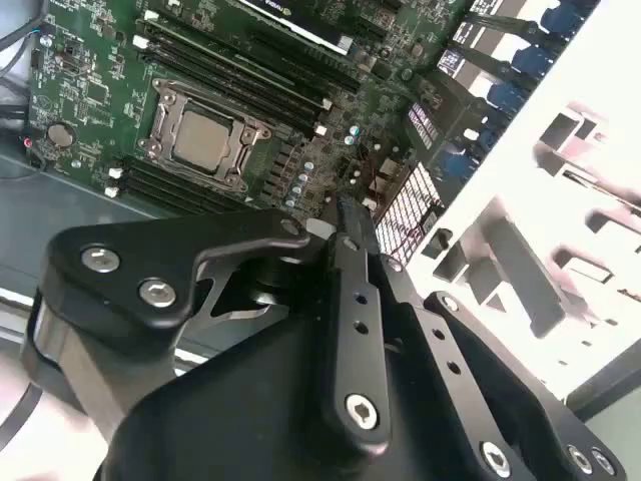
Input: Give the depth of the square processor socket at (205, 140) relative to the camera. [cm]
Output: Seen from the camera, the square processor socket at (205, 140) lies at a depth of 33.6cm.
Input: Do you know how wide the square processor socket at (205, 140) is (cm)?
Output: The breadth of the square processor socket at (205, 140) is about 4.4cm.
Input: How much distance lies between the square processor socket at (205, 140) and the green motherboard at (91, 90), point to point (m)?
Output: distance from the square processor socket at (205, 140) to the green motherboard at (91, 90) is roughly 0.100m
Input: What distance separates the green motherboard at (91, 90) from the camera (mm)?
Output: From where the picture was taken, the green motherboard at (91, 90) is about 324mm away.
